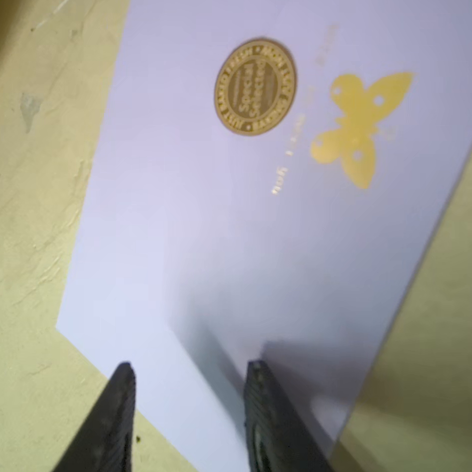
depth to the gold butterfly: 8.2 cm
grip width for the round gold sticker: 2.4 cm
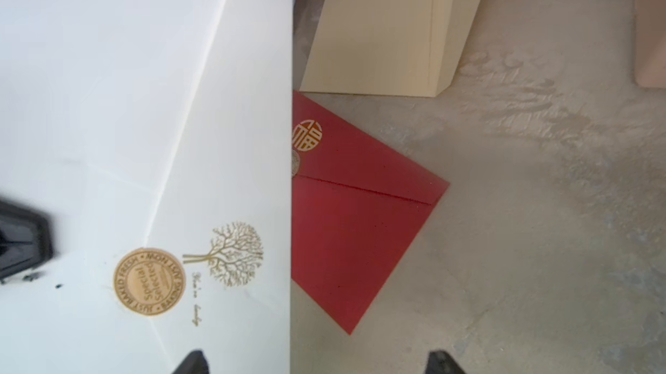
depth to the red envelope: 25.2 cm
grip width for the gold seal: 2.7 cm
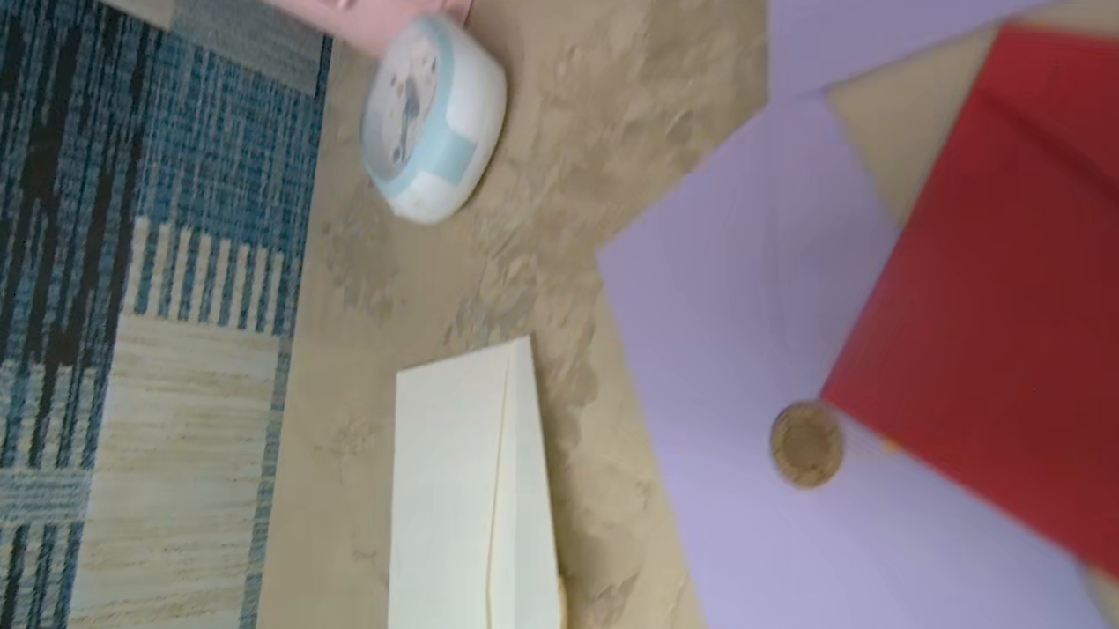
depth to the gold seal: 18.9 cm
